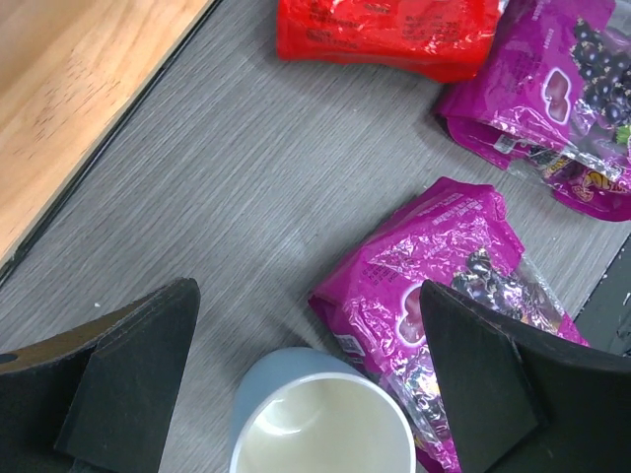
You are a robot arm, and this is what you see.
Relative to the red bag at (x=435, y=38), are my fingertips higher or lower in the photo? lower
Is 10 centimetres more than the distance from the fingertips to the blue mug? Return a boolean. false
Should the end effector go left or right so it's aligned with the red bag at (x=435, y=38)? right
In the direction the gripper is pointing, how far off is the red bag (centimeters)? 16.4 centimetres
